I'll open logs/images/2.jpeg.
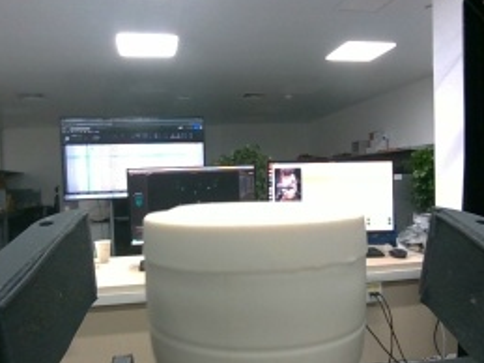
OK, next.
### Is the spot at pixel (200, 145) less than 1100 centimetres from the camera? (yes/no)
yes

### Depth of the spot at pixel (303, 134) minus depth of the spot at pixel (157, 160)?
102 centimetres

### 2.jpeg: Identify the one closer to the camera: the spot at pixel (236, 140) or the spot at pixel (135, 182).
the spot at pixel (135, 182)

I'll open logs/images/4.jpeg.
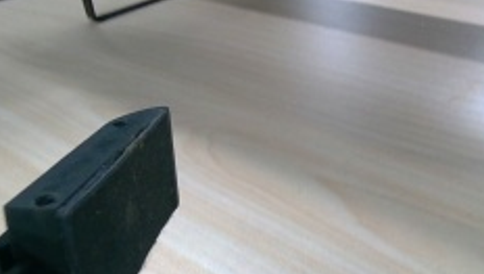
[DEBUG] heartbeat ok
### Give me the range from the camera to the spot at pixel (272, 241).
21 centimetres

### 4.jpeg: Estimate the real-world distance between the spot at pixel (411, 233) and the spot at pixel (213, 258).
9 centimetres

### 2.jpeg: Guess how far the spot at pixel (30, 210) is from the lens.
561 centimetres

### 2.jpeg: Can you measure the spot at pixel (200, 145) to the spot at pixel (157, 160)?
65 centimetres

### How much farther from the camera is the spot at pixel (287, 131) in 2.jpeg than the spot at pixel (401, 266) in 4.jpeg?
582 centimetres

